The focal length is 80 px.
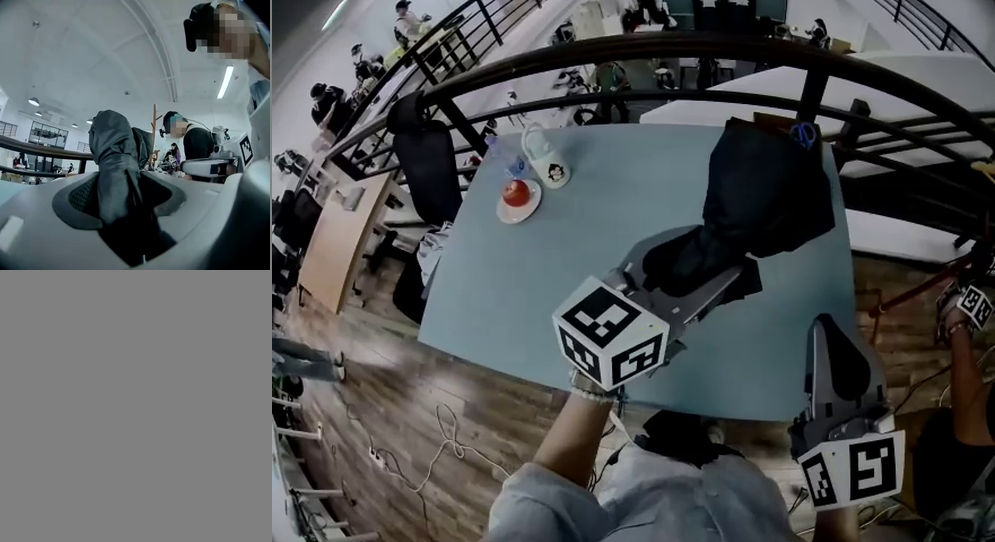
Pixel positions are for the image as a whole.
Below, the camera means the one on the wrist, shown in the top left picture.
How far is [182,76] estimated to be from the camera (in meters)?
2.117

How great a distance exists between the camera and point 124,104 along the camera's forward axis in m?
4.305

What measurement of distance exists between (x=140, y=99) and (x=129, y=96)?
59.0 centimetres

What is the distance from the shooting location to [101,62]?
1.854m

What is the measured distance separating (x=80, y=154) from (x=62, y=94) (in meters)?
4.628

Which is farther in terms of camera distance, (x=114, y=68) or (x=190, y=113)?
(x=190, y=113)

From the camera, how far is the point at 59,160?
518.9 centimetres

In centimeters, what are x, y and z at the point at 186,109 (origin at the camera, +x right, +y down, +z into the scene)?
(220.1, -105.2, 309.9)

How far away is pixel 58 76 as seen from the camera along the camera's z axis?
73.05 inches

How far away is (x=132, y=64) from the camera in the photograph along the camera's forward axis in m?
1.983

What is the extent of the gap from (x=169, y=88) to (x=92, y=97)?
3585 mm

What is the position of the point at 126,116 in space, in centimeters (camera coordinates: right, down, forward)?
(-43.4, -103.1, 428.2)

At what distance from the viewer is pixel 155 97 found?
11.531 feet

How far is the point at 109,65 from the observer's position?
198.8 centimetres

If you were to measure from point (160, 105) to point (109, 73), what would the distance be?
2.587 metres

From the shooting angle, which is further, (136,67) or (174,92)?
(174,92)
